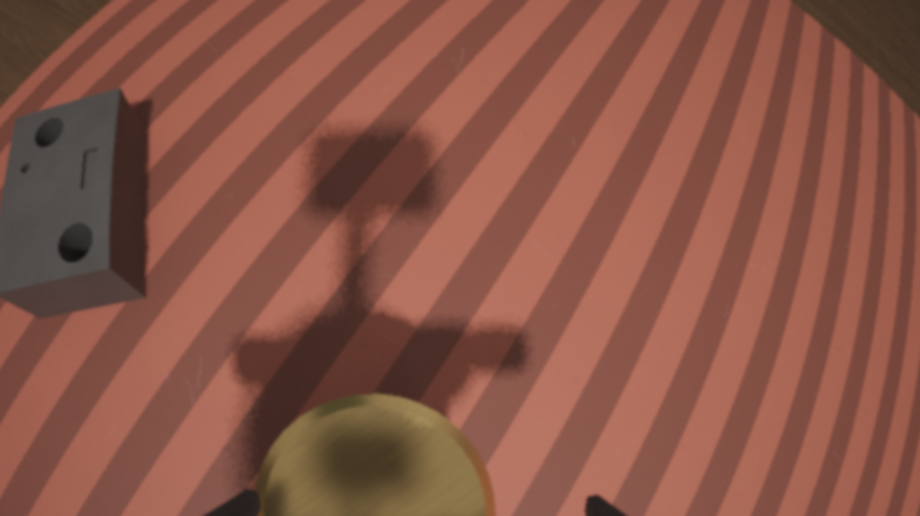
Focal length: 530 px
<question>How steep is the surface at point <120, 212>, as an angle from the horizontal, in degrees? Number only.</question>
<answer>90</answer>
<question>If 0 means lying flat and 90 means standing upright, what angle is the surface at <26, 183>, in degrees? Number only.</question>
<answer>1</answer>
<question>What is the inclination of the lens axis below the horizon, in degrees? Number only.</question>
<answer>67</answer>
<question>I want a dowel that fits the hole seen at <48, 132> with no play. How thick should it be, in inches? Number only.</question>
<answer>0.8</answer>
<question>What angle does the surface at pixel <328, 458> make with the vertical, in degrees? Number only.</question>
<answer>90</answer>
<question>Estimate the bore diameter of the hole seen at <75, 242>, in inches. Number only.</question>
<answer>0.8</answer>
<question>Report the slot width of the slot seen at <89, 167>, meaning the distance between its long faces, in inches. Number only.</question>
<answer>0.3</answer>
